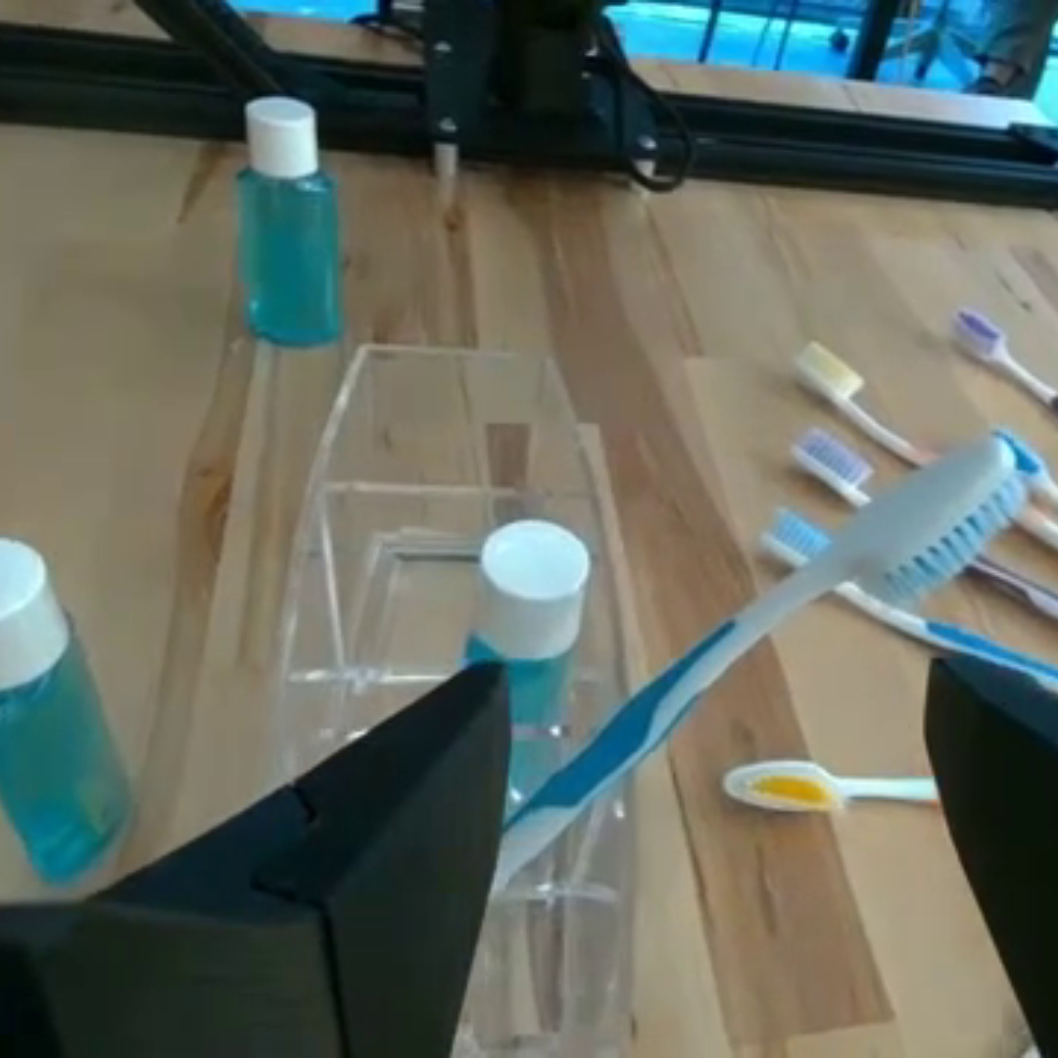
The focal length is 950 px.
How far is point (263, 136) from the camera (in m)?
0.33
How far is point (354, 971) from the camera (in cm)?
6.1
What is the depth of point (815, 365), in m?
0.41
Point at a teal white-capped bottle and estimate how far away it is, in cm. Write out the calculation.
Position in the image: (539, 562)
Opposite edges: (464, 651), (565, 668)
Span in pixels = √((565 - 464)² + (668 - 651)²) = 102 px
True span ≈ 2.2 cm
Distance = focal length · true span / span in pixels = 950 · 2.2 / 102 = 20.5 cm
